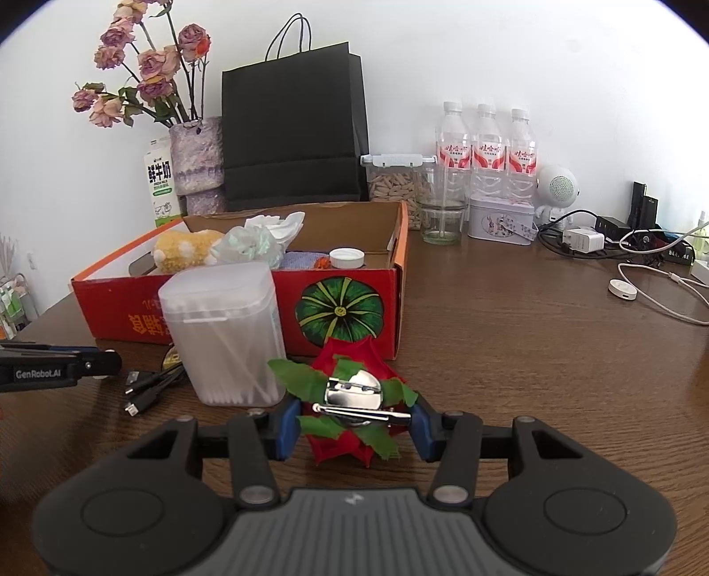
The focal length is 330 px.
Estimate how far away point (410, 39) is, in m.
0.44
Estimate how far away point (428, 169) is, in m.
0.46
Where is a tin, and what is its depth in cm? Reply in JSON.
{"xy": [500, 219], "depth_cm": 45.9}
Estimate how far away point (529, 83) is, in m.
0.43
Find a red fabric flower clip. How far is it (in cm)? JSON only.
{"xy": [354, 398], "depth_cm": 12.9}
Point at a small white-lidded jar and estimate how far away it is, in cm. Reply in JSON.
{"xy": [347, 258], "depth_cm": 27.9}
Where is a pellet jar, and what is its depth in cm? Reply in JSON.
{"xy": [395, 186], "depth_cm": 49.8}
